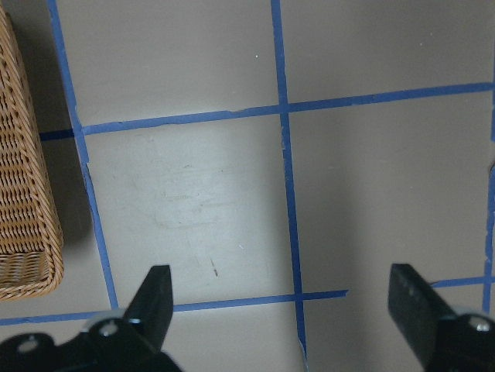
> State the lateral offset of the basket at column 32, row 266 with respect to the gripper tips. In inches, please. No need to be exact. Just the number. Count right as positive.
-11
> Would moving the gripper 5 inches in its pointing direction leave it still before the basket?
yes
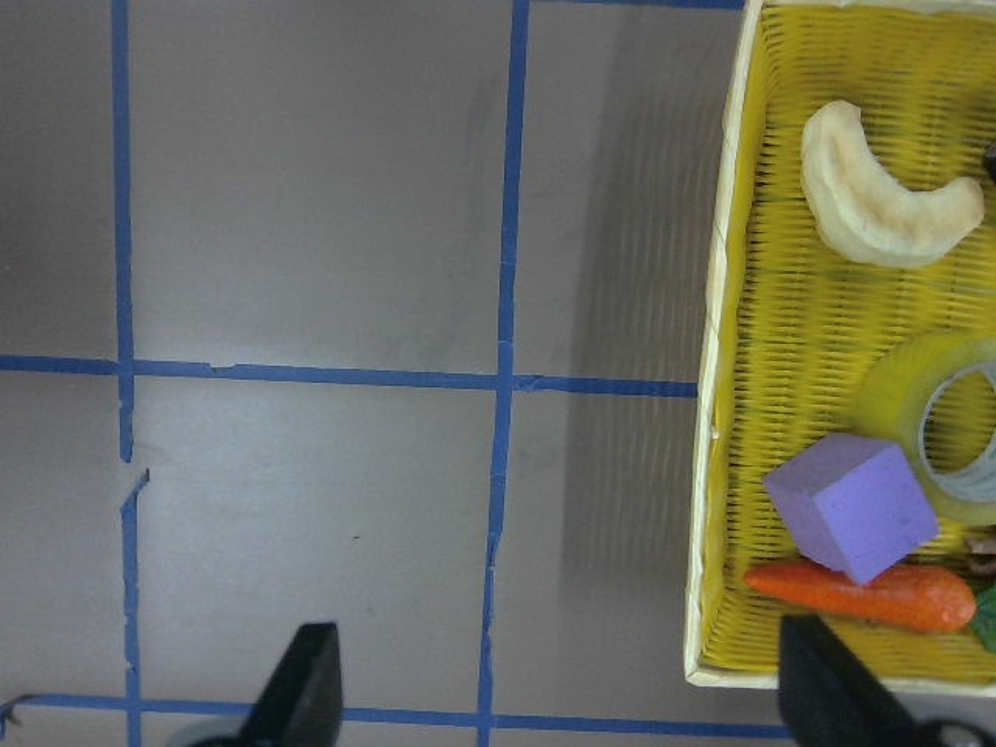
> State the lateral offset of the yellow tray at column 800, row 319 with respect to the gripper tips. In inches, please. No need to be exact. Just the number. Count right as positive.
7
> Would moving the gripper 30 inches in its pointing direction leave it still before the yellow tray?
no
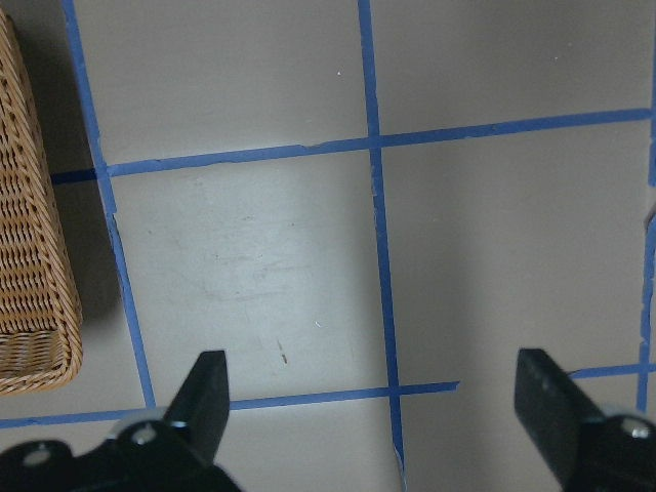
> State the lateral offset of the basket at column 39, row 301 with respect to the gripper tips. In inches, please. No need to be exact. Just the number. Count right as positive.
-11
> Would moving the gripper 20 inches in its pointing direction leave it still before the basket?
no
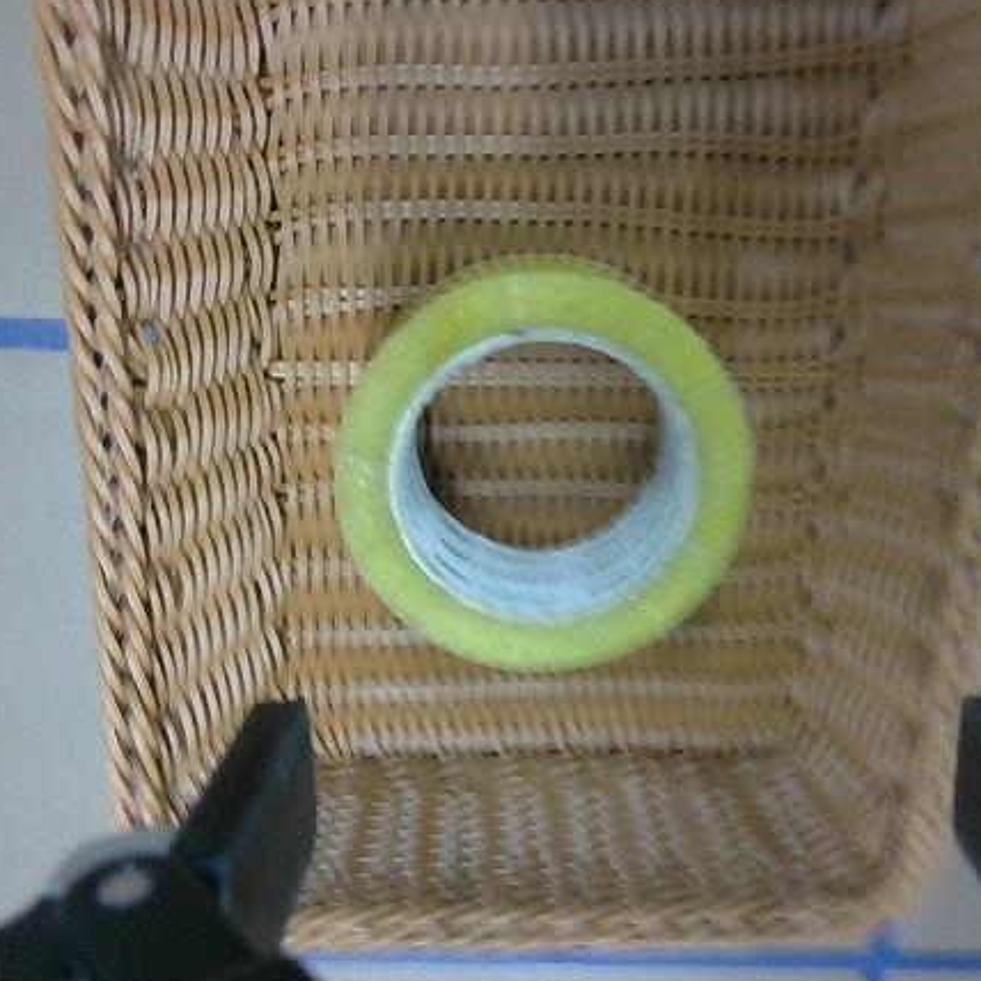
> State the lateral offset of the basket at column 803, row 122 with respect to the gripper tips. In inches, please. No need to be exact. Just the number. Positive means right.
2
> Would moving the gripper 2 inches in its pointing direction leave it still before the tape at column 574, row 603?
yes
